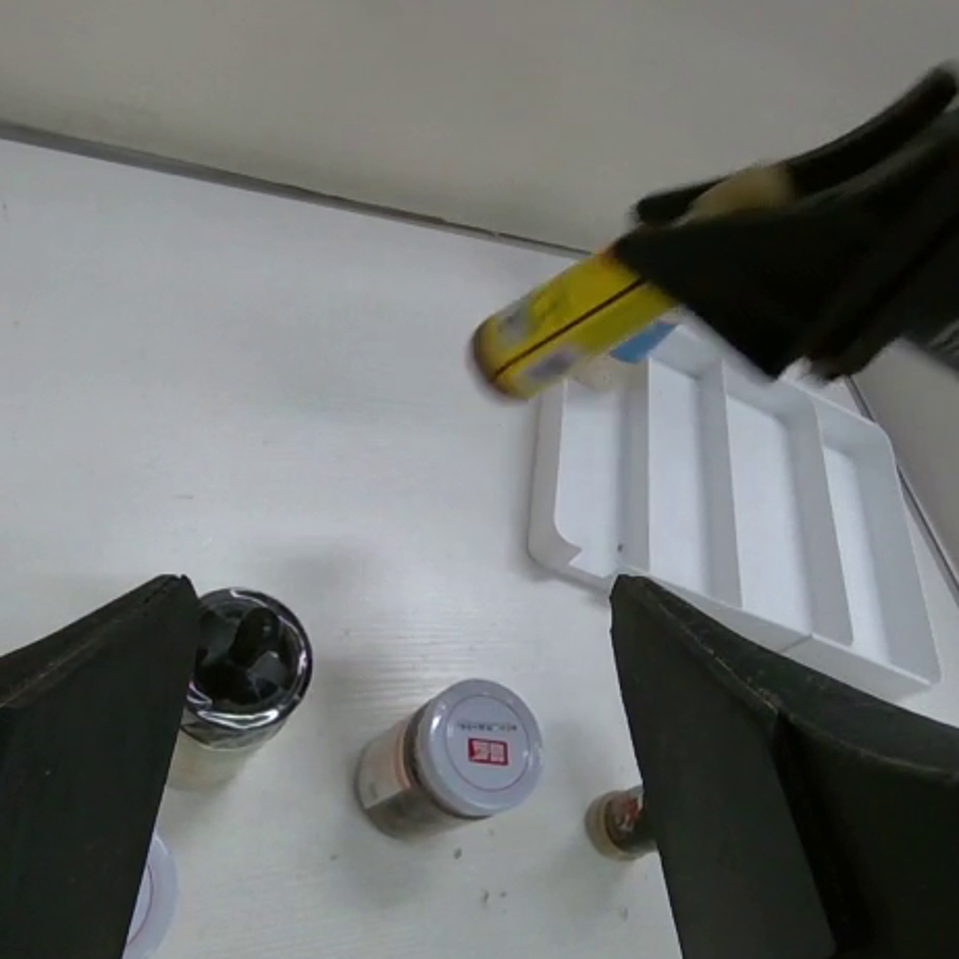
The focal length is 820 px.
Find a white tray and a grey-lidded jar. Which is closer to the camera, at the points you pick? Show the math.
White tray: at (722, 485), depth: about 66.4 cm
Grey-lidded jar: at (458, 762), depth: about 36.2 cm
Compare the depths: 36.2 < 66.4
Closer: grey-lidded jar
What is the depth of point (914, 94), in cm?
28.7
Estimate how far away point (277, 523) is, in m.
0.490
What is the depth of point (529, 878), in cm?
44.8
